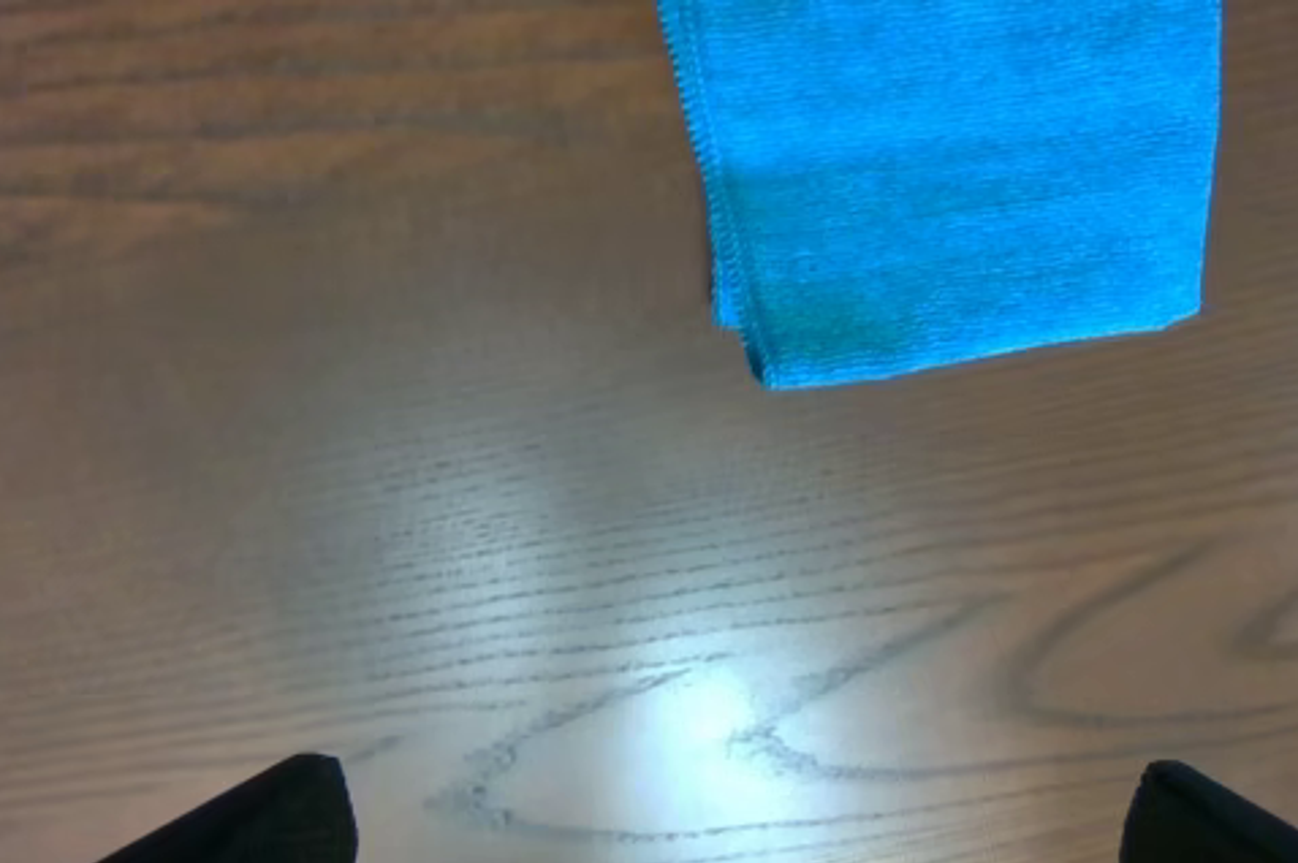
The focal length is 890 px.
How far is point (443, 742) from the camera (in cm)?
32.0
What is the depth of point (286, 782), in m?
0.085
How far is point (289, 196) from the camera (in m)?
0.256
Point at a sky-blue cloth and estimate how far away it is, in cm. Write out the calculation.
Location: (954, 147)
Edge pixels: (707, 194), (1209, 194)
Apparent size = 1209 - 707 = 502 px
True size: about 14.5 cm
Depth = focal length * true size / apparent size = 890 * 14.5 / 502 = 25.7 cm
